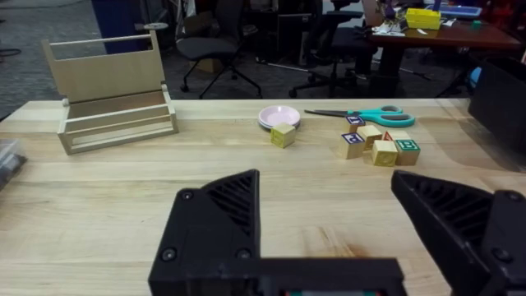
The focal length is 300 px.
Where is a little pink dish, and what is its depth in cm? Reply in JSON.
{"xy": [276, 114], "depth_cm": 59.5}
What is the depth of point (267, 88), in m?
2.900
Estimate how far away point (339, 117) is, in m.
0.600
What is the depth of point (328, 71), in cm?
308.8
